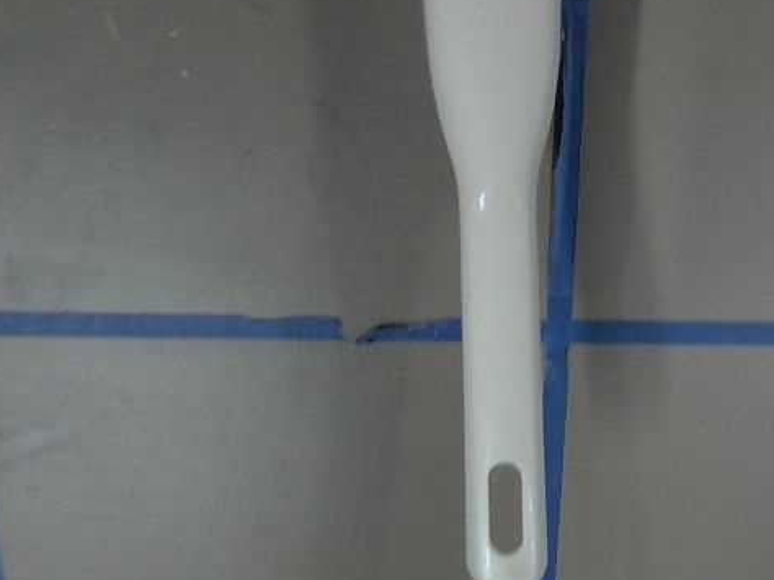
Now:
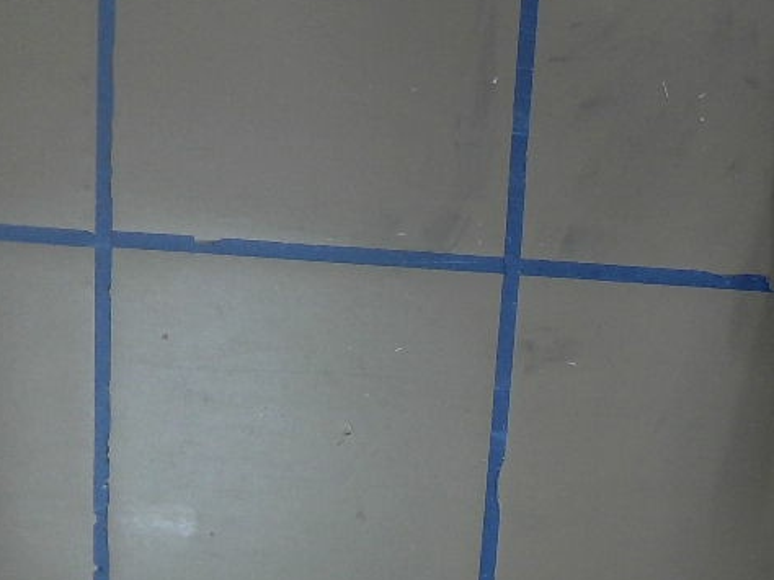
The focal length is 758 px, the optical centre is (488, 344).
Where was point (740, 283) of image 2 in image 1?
[294, 329]
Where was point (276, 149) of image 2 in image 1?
out of view
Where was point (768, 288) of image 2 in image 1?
[339, 334]
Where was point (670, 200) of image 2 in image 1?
[159, 209]
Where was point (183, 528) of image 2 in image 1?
out of view
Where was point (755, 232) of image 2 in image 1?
[304, 253]
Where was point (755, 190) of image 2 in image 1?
[292, 187]
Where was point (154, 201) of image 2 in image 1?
out of view
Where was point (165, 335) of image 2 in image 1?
out of view
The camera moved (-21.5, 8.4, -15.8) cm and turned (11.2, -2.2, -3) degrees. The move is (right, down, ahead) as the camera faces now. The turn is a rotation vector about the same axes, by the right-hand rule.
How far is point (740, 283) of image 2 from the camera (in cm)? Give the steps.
In image 1: (294, 329)
Lens distortion: small
With the camera's turn undone = (294, 329) rotated by (-11.2, 2.2, 3) degrees = (319, 468)
Parallax in x = 319 - 740 = -421 px
Pixels from centre = 319 - 488 = -169 px
Depth = (focal length * move right - pixels from centre * move ahead) / parallax = (758 * (-21.5) - (-169) * (-15.8)) / (-421) = (-16297 - 2670.2) / (-421) = -18967.2 / (-421) = 45.1 cm
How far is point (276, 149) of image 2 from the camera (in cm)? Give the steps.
In image 1: out of view, so can't triangulate
Depth by eye ~ 44.4 cm
